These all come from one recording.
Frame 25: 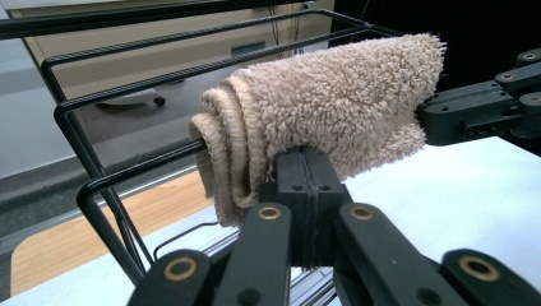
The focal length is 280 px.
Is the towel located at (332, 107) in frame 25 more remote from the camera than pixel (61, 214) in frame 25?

nope

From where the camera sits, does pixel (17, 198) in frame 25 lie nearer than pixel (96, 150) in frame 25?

yep

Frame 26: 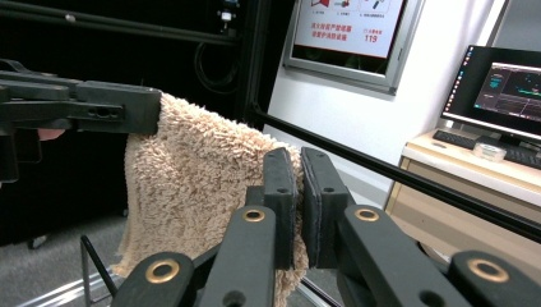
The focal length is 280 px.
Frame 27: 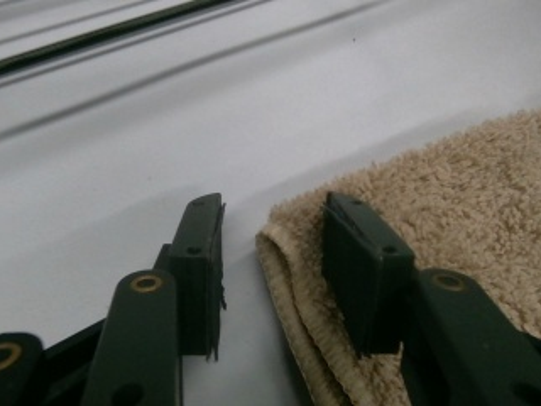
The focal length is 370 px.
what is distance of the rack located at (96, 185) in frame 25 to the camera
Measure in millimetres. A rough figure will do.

78 millimeters

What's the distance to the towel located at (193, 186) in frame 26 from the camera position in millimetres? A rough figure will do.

161 millimeters

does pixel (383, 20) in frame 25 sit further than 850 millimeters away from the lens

yep

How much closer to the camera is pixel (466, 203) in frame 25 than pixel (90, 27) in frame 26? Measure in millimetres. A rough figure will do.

458 millimeters

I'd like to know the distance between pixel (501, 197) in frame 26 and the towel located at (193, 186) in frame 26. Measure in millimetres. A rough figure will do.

1186 millimeters

